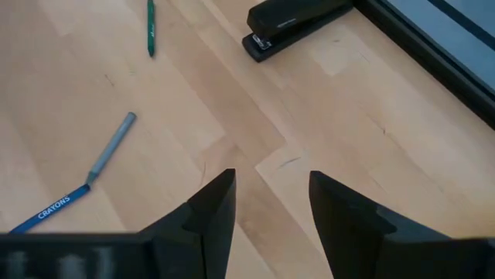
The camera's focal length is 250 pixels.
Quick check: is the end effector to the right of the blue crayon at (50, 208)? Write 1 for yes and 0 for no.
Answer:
1
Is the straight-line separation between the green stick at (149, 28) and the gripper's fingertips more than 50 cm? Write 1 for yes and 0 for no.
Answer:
0
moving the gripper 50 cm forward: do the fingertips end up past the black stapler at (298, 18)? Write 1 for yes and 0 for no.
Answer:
1
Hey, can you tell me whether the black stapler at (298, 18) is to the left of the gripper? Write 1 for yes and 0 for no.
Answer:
0
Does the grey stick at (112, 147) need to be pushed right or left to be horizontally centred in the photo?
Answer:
right
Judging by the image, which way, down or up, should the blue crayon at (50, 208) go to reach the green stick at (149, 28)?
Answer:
up
